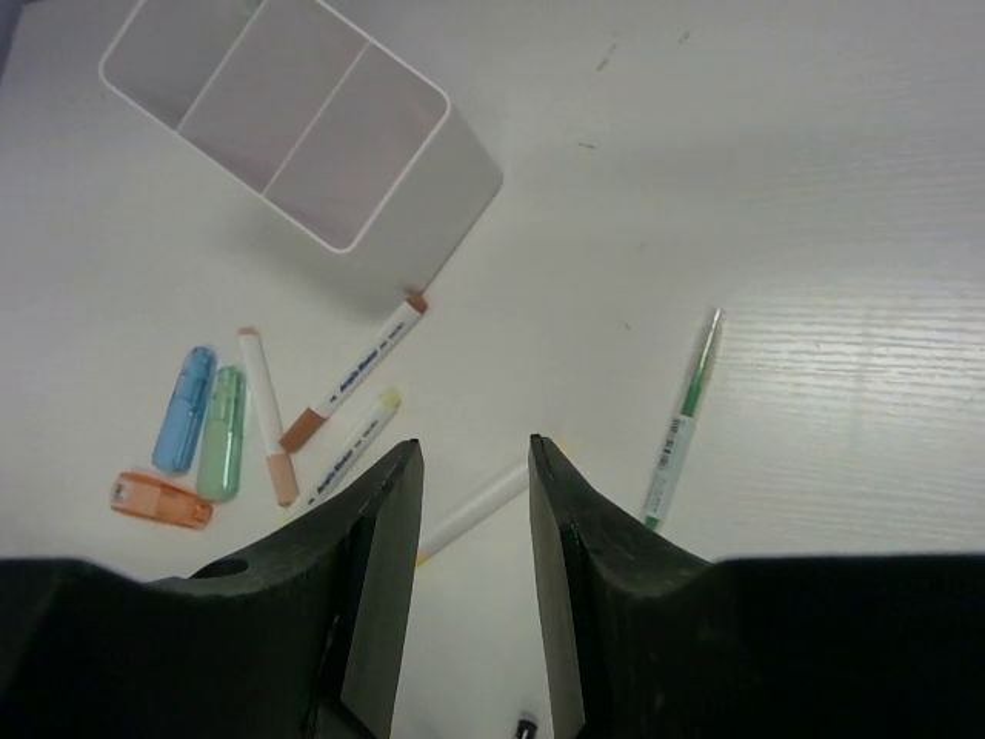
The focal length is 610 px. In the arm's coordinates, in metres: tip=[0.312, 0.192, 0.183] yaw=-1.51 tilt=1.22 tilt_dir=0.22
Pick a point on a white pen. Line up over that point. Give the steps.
White pen: at (477, 508)
Where the gripper would land: (621, 507)
Gap right in the image ≈ -0.072 m
Gap up in the image ≈ 0.002 m
Image right, in the arm's axes = (cos(yaw), sin(yaw)) = (cos(-1.51), sin(-1.51)) = (0.061, -0.998)
Image up, in the arm's axes = (-sin(yaw), cos(yaw)) = (0.998, 0.061)
Move = gap right * image right + gap up * image up = -0.072 * (0.061, -0.998) + 0.002 * (0.998, 0.061) = (-0.002, 0.072) m
Target = tip + move = (0.312, 0.192) + (-0.002, 0.072) = (0.310, 0.264) m
Length of the move = sqrt((-0.002)^2 + 0.072^2) = 0.072 m
Lined up already (within 0.02 m)? 0.072 >= 0.02, so no
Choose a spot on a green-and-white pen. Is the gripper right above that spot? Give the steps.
Green-and-white pen: at (682, 417)
Where the gripper would land: (621, 507)
Gap right in the image ≈ 0.033 m
Gap up in the image ≈ 0.038 m
Image right, in the arm's axes = (cos(yaw), sin(yaw)) = (cos(-1.51), sin(-1.51)) = (0.061, -0.998)
Image up, in the arm's axes = (-sin(yaw), cos(yaw)) = (0.998, 0.061)
Move = gap right * image right + gap up * image up = 0.033 * (0.061, -0.998) + 0.038 * (0.998, 0.061) = (0.040, -0.031) m
Target = tip + move = (0.312, 0.192) + (0.040, -0.031) = (0.352, 0.161) m
Length of the move = sqrt(0.040^2 + (-0.031)^2) = 0.051 m
Lined up (within 0.02 m)? 0.051 >= 0.02, so no
